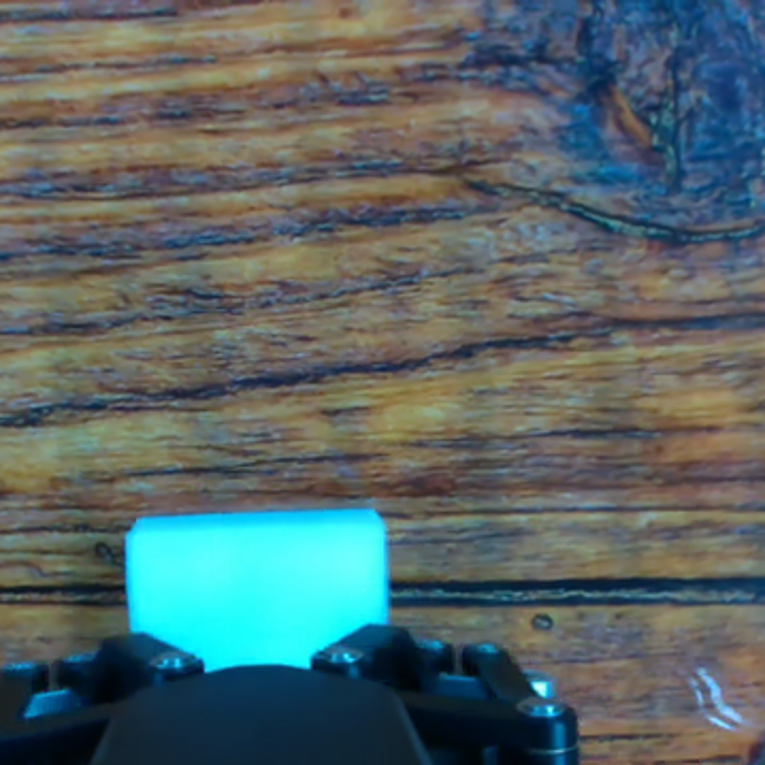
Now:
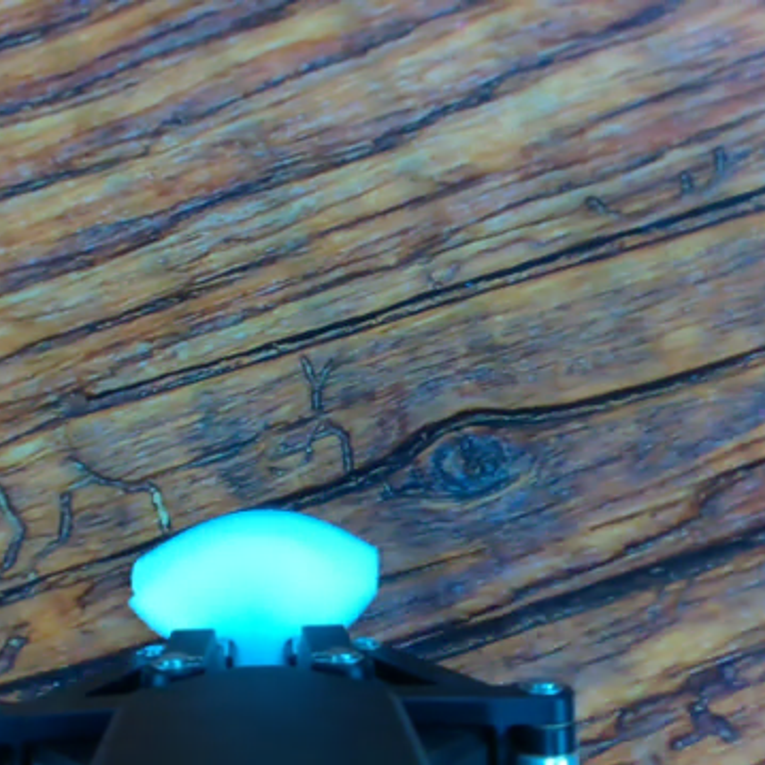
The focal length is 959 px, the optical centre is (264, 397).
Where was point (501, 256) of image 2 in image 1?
[1, 574]
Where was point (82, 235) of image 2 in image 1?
out of view
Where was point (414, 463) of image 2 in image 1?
out of view
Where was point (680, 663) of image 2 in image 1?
out of view
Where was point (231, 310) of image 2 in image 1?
out of view
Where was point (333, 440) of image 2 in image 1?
out of view
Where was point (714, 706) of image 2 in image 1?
out of view
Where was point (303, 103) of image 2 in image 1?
out of view
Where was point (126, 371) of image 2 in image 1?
out of view
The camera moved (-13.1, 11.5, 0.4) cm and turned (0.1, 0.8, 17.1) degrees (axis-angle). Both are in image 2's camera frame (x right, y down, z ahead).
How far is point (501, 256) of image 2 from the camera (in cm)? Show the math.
Same point in image 1: (1, 574)
Lens distortion: small
Without the rotation = (1, 574) rotated by (-0.1, -0.8, -17.1) degrees = (51, 648)
Disparity in x = 51 - 501 = -450 px
Pixels from centre = 51 - 264 = -213 px
Depth = (focal length * move right - pixels from centre * move ahead) / disparity = (959 * (-13.1) - (-213) * 0.4) / (-450) = (-12562.9 - (-85.2)) / (-450) = -12477.7 / (-450) = 27.7 cm
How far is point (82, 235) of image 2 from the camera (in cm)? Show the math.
Same point in image 1: out of view, so can't triangulate
Depth by eye: about 27.8 cm
